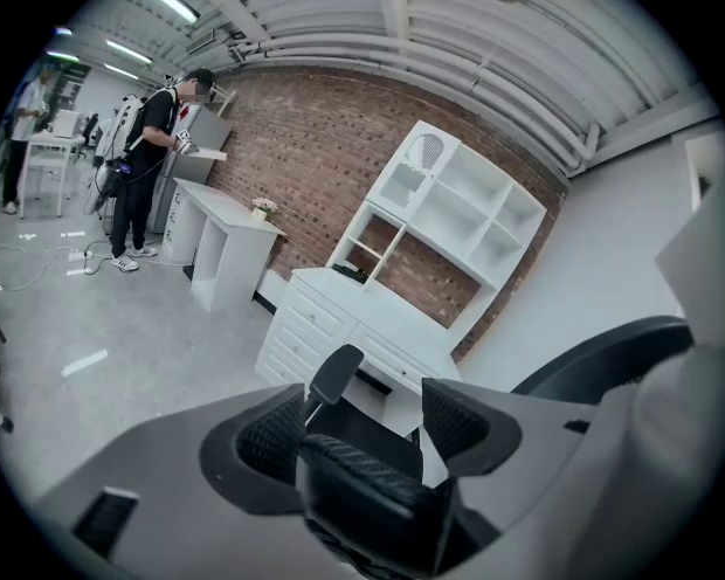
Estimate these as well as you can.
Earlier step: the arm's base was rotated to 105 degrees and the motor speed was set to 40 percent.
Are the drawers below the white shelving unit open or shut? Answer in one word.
Shut
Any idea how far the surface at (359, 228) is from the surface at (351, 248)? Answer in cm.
18 cm
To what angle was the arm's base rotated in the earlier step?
105 degrees
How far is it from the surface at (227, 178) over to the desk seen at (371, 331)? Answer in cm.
222 cm
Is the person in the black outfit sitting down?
No, that person is standing.
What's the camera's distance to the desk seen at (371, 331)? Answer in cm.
75 cm
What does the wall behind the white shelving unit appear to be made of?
It appears to be made of brick.
